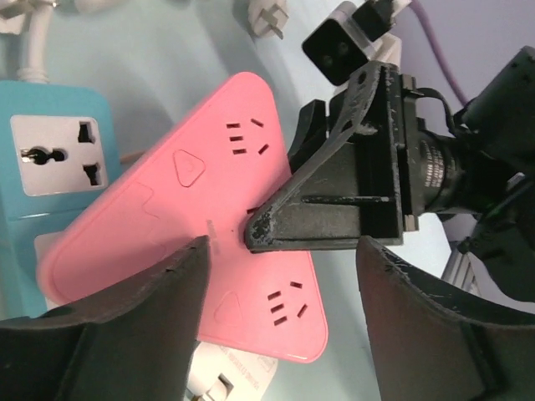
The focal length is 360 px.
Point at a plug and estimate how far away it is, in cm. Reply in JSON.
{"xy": [259, 20], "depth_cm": 28.8}
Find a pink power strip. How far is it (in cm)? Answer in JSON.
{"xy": [213, 170], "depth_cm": 16.1}
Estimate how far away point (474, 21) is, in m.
0.45
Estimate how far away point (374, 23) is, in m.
0.23
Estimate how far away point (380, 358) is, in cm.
11.0
